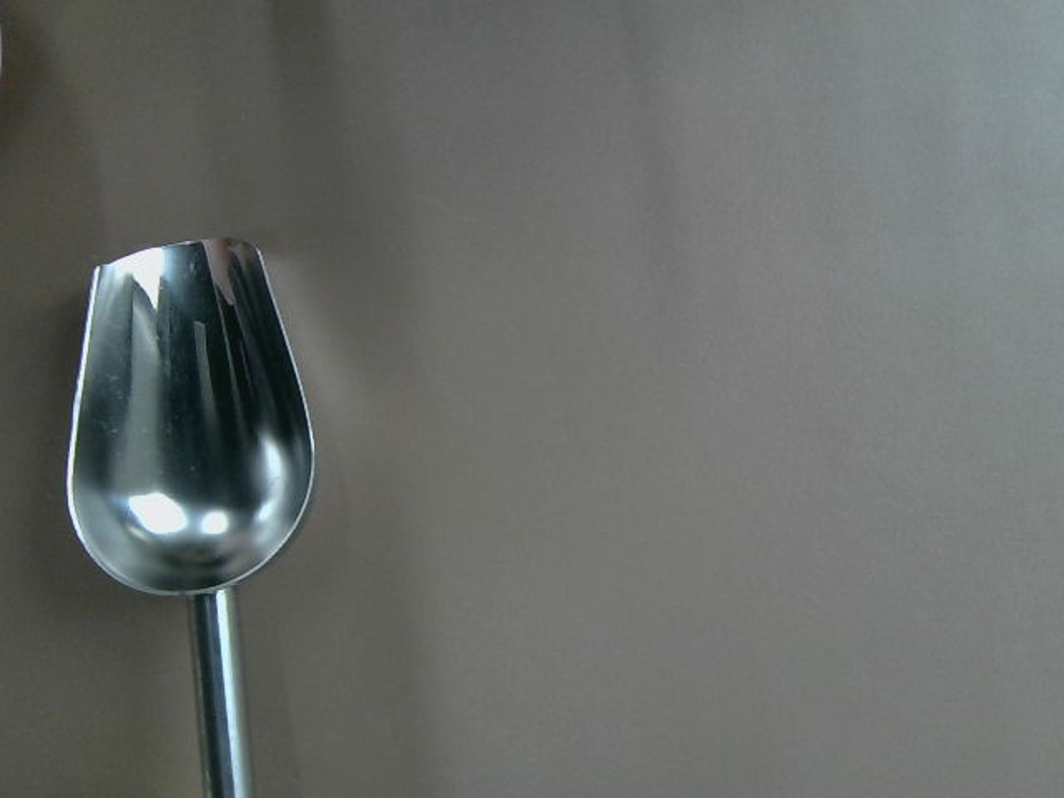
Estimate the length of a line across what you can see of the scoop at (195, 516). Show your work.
Real size ≈ 8.8 cm
Opposite edges: (69, 503), (298, 527)
Size in the image = sqrt((298 - 69)^2 + (527 - 503)^2) = 230 px
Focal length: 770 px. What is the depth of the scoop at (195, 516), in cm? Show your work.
Distance from the camera = focal length * real size / size in the image = 770 * 8.8 / 230 = 29.5 cm
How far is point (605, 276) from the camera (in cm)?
34.1
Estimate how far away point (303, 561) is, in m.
0.34
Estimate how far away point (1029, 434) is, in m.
0.35
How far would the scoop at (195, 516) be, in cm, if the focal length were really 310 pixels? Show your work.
Distance from the camera = focal length * real size / size in the image = 310 * 8.8 / 230 = 11.9 cm
